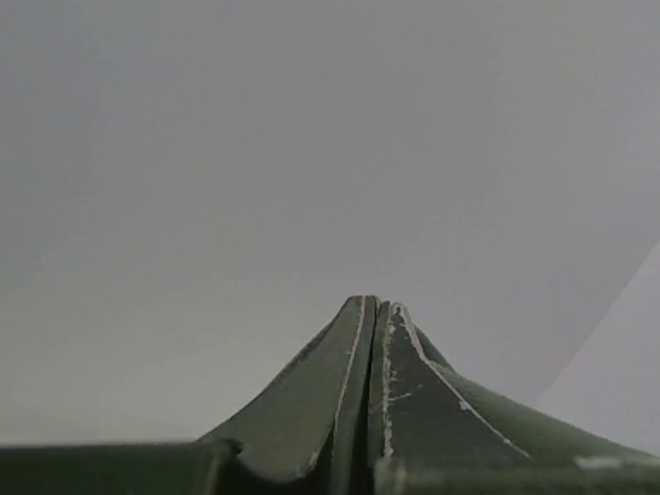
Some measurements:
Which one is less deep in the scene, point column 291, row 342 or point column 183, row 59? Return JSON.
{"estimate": "point column 183, row 59"}
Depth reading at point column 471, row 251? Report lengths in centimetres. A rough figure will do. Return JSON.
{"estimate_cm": 89}
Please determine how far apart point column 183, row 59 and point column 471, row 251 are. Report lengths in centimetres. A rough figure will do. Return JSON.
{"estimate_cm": 46}
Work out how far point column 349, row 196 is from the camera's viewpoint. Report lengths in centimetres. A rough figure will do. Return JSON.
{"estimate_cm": 78}
